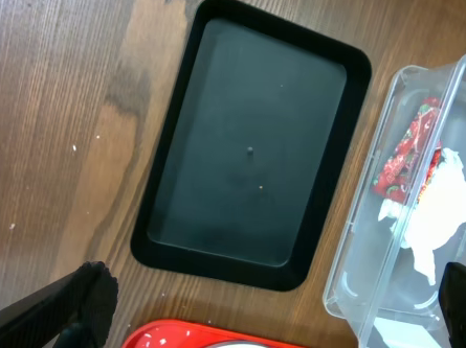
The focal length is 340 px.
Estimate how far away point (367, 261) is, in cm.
40.8
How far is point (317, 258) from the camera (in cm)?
41.5
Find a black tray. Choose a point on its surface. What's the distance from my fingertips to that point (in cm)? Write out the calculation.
Where the fingertips would meet: pixel (275, 280), depth ≈ 9.5 cm
Black tray: pixel (271, 85), depth ≈ 37.4 cm
Ahead = object depth - fingertip depth = 37.4 - 9.5 = 27.9 cm
Right of the fingertips ≈ -0.7 cm
Down from the fingertips ≈ -11.7 cm
Straight-line distance = √(ahead² + right² + down²) = √(27.9² + (-0.7)² + (-11.7)²) = 30.3 cm
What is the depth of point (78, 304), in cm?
7.9
